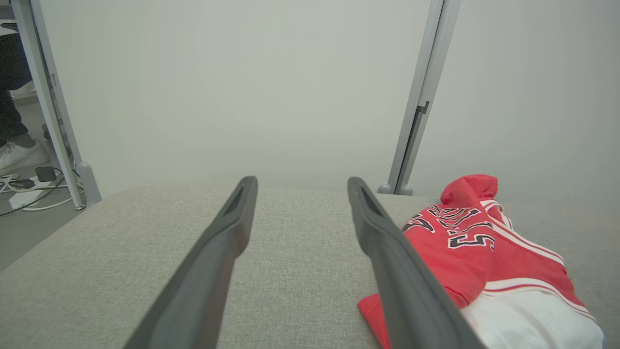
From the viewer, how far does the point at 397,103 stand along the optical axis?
641 millimetres

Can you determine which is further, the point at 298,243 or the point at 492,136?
the point at 492,136

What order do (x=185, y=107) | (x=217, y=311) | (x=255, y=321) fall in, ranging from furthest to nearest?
1. (x=185, y=107)
2. (x=255, y=321)
3. (x=217, y=311)

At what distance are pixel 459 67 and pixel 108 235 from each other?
795 millimetres

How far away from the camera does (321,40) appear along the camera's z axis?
58.0cm

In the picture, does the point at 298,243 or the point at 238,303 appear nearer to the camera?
the point at 238,303

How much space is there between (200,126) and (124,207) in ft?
1.190

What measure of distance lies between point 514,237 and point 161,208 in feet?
1.638

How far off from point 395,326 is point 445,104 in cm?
70.9

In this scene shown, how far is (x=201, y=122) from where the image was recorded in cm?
67.2

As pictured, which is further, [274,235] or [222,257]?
[274,235]

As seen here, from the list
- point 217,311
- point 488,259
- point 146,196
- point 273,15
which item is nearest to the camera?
point 217,311

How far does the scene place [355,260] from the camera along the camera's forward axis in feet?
0.912

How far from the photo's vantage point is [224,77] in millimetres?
620

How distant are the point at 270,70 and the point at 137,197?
41.8 cm

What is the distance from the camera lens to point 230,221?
7.7 cm

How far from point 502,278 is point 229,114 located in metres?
0.655

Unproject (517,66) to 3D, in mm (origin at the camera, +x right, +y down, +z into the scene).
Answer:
(542, -266, 590)

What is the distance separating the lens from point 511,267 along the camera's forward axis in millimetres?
250

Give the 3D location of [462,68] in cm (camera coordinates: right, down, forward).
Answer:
(39.6, -25.8, 59.9)

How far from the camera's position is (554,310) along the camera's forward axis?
0.667 ft

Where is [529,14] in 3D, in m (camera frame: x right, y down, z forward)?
(0.538, -0.375, 0.541)

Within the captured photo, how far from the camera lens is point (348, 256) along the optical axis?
282mm
